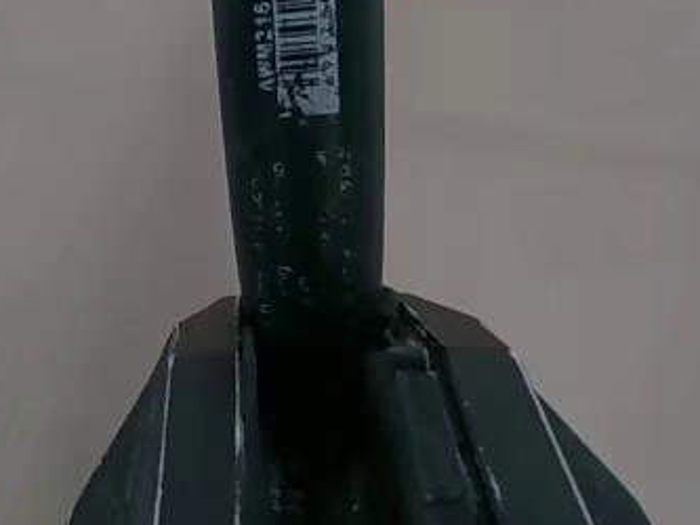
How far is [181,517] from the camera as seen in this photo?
6.0 cm

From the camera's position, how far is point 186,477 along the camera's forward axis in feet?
0.206

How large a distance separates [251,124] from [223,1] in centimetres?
1.2

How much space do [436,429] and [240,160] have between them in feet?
0.105

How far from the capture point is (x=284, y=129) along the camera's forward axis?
78mm

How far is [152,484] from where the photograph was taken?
0.205ft

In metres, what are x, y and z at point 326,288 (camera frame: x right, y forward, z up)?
(-0.002, 0.083, -0.003)

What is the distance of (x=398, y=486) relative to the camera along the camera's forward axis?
0.216ft

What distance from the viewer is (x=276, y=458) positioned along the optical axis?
0.286 ft

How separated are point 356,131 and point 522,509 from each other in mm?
37

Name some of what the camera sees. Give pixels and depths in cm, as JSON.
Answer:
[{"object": "marker", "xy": [289, 99], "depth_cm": 7.7}]

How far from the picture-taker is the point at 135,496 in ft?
0.202

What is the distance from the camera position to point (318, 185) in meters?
0.080

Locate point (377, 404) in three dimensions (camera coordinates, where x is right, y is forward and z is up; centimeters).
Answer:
(0.2, 7.4, -1.2)
